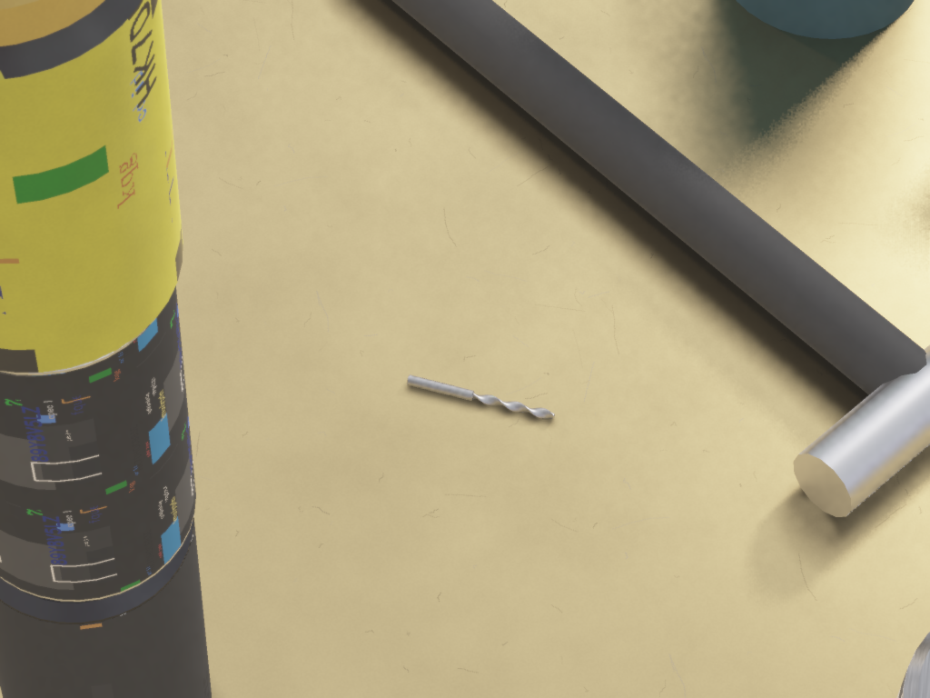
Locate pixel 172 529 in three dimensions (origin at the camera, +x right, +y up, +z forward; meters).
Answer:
(-0.082, -0.051, 0.735)

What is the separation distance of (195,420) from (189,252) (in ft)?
0.24

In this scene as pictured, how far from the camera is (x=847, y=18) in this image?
40.49 inches

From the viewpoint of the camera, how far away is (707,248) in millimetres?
956

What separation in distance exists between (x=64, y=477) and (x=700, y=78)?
0.42 m

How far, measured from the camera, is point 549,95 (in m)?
0.99

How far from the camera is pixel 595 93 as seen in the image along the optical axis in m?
0.98

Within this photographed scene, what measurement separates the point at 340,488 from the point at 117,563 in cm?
19.2

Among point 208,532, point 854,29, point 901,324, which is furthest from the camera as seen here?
point 854,29

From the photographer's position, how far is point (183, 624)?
0.78 meters

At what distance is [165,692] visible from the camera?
31.38 inches

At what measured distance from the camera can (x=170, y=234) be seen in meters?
0.63

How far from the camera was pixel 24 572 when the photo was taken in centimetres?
72.9

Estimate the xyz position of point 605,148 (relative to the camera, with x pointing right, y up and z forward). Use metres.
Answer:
(0.052, 0.075, 0.975)

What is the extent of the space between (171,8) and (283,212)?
0.367 feet

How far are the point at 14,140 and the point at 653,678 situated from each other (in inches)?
15.03

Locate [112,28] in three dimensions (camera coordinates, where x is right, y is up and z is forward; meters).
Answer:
(-0.075, 0.068, 0.553)

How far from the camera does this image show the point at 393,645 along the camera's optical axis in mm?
875

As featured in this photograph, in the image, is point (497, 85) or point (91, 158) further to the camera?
point (497, 85)

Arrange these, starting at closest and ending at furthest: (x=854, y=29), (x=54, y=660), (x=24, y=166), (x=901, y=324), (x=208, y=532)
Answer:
(x=24, y=166) < (x=54, y=660) < (x=208, y=532) < (x=901, y=324) < (x=854, y=29)

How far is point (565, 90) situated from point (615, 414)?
5.23 inches

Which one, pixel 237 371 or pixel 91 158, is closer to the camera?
pixel 91 158
